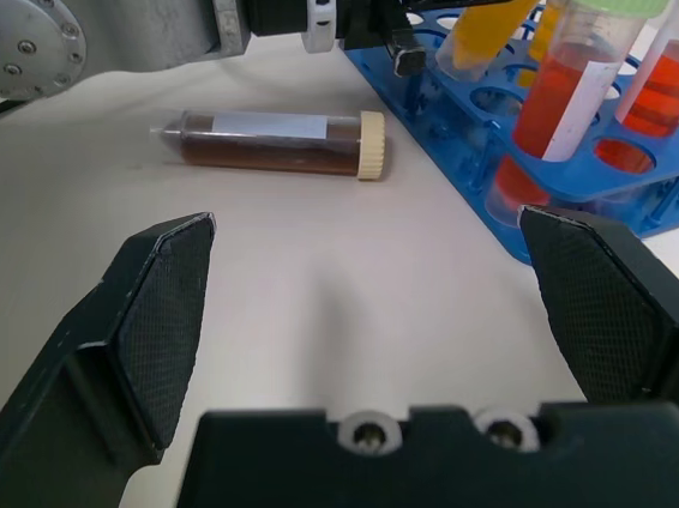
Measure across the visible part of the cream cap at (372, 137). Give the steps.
Actual span ≈ 3.4 cm
Edge pixels: (370, 180), (374, 112)
Span in pixels = √((374 - 370)² + (180 - 112)²) = 68 px
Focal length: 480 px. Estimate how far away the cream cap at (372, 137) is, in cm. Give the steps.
Depth = focal length × actual span / span in pixels = 480 × 3.4 / 68 = 24.0 cm
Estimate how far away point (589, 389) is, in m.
0.08
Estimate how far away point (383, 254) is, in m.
0.20
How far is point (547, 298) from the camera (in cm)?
9.4
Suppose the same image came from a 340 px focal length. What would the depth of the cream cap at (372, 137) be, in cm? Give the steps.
Depth = focal length × actual span / span in pixels = 340 × 3.4 / 68 = 17.0 cm
